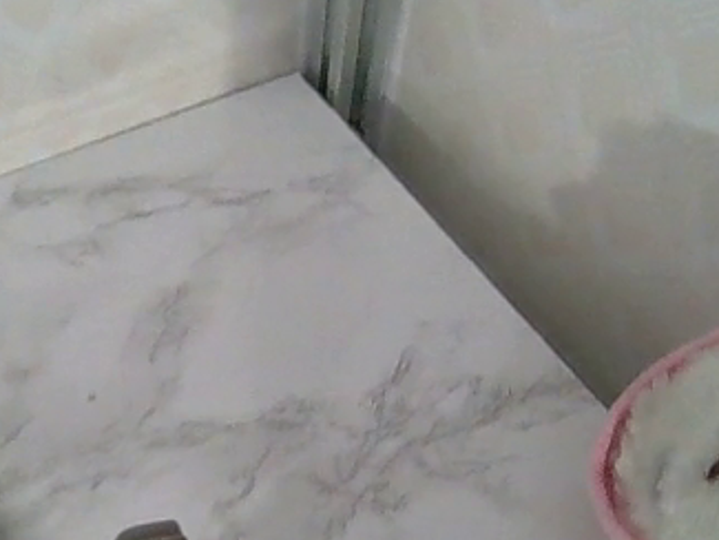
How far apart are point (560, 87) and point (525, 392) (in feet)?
0.407

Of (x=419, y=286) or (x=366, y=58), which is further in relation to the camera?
(x=366, y=58)

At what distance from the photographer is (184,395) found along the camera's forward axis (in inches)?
13.69

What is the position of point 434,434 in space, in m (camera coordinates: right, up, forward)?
(0.030, -0.066, 0.350)

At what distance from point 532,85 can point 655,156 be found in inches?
2.62

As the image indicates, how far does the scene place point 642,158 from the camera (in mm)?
355

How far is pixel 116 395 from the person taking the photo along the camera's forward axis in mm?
343

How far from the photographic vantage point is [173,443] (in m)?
0.332

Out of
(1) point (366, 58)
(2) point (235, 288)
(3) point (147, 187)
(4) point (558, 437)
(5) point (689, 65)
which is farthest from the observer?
(1) point (366, 58)

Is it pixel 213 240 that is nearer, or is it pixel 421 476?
pixel 421 476

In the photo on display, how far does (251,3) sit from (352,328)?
0.567 feet

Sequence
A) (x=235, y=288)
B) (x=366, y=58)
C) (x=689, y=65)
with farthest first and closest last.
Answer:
1. (x=366, y=58)
2. (x=235, y=288)
3. (x=689, y=65)

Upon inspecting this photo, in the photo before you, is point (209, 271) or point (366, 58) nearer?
point (209, 271)

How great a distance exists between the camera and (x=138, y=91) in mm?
433

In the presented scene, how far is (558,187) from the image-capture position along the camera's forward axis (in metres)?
0.399

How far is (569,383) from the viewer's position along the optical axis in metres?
0.375

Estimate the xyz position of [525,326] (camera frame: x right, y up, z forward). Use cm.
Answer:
(7.1, -2.5, 39.3)

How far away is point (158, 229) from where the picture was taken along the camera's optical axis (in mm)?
405

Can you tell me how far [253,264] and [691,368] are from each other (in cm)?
18.9

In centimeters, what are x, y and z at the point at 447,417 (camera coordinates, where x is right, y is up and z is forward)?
(3.5, -6.0, 35.7)

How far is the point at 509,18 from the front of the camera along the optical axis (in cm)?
38.8

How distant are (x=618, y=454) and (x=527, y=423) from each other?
6.4 cm

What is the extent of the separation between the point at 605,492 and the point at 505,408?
0.239 ft
